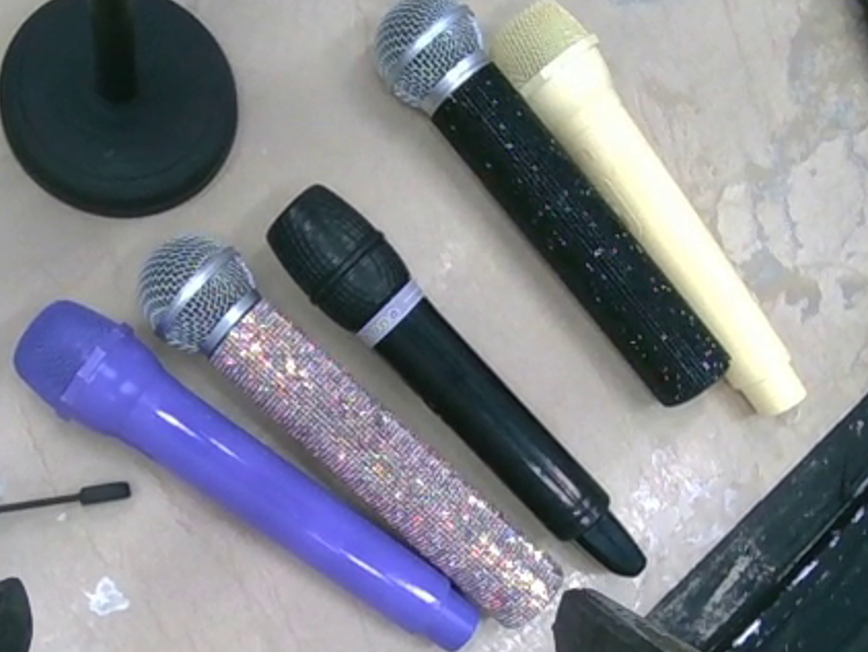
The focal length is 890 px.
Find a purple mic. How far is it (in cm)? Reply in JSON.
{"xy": [89, 369], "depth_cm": 36.2}
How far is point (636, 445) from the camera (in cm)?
44.8
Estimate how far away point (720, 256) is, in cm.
43.3
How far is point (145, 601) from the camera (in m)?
0.401
